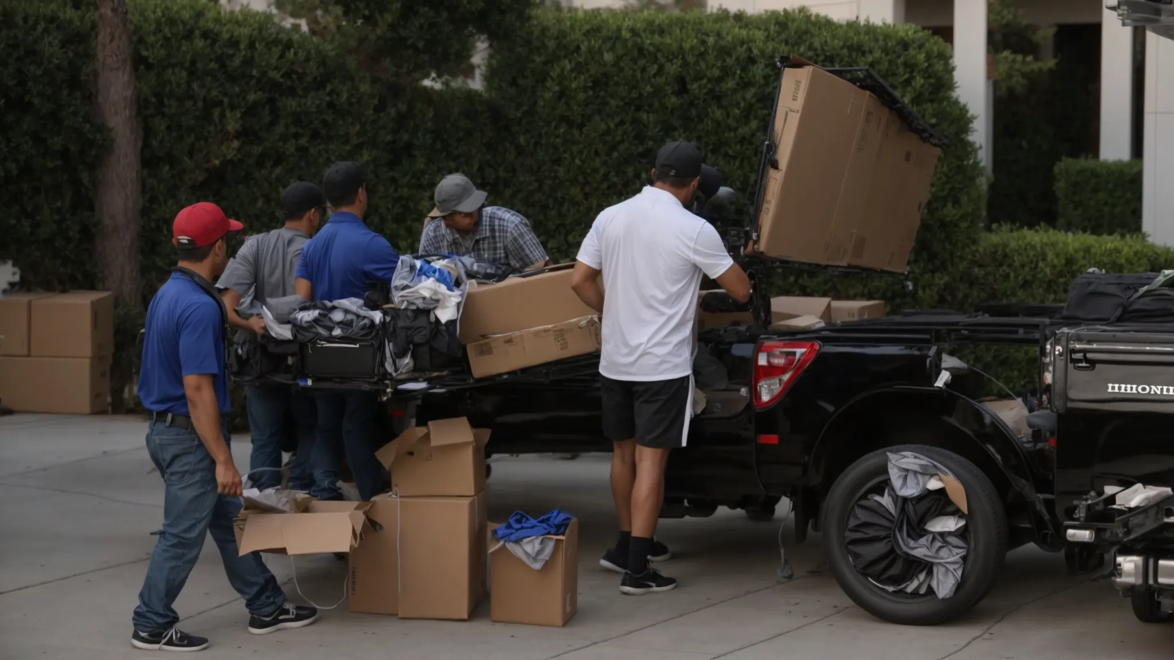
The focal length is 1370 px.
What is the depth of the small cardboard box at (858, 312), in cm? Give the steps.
Edges: (830, 311), (886, 311)
True span ≈ 35.8 cm
Span in the image = 886 − 830 = 56 px
Depth = focal length × true span / span in the image = 1370 × 35.8 / 56 = 875.8 cm
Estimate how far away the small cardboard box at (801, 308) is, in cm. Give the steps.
Edges: (771, 309), (831, 308)
True span ≈ 36.4 cm
Span in the image = √((831 − 771)² + (309 − 308)²) = 60 px
Depth = focal length × true span / span in the image = 1370 × 36.4 / 60 = 831.1 cm
